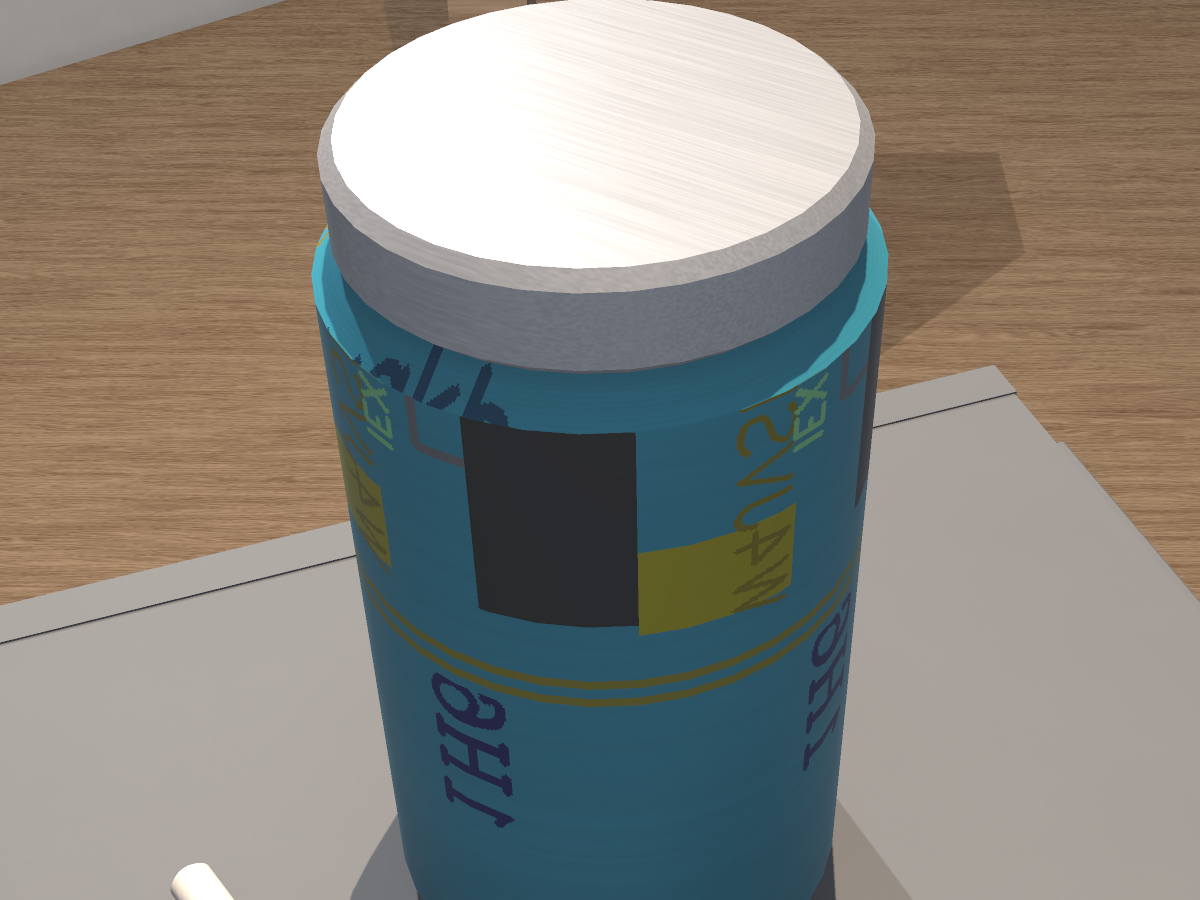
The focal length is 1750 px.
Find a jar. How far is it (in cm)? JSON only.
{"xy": [605, 442], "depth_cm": 20.6}
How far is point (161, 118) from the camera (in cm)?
315.5
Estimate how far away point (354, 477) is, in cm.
23.7
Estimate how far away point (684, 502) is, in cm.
21.4
